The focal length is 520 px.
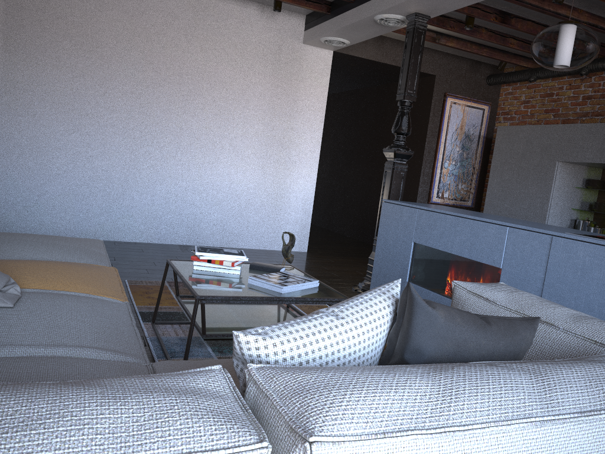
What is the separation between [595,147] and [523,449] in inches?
199

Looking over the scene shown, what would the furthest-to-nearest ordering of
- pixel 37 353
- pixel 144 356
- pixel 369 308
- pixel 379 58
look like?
pixel 379 58 > pixel 144 356 > pixel 37 353 > pixel 369 308

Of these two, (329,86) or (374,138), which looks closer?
(374,138)

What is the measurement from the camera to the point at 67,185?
5.26 m

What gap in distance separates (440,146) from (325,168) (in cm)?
295

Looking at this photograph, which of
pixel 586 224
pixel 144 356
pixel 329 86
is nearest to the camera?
pixel 144 356

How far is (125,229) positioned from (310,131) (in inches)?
93.8

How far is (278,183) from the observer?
20.2ft

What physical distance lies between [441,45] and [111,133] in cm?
407

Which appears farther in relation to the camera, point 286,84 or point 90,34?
point 286,84

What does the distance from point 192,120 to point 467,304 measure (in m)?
4.40

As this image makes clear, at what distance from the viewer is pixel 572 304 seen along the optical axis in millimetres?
2629

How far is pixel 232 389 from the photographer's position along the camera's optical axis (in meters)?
0.83

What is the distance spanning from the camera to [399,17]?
14.9 ft

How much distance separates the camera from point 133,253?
197 inches

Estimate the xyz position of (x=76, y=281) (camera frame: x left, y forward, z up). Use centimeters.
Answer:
(96, 223, -22)

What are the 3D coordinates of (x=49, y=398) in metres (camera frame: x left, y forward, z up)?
(0.33, 0.68, -0.22)

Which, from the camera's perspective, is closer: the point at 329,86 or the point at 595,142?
the point at 595,142

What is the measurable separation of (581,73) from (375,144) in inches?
119

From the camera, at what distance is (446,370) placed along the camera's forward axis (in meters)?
0.98

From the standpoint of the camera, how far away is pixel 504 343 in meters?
1.23

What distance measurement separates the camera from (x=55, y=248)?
2.91 metres

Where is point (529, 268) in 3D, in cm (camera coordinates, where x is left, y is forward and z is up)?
(-125, 289, -21)
